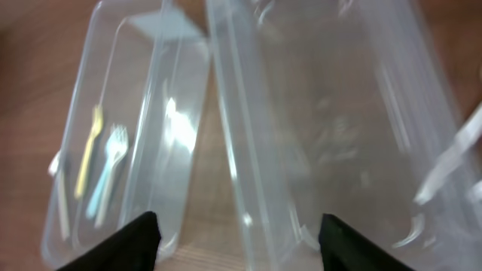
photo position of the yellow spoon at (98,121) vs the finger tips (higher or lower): higher
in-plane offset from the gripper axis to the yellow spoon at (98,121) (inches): 9.8 to the left / 3.4 down
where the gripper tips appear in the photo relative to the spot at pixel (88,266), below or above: above
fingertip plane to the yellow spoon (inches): 12.8
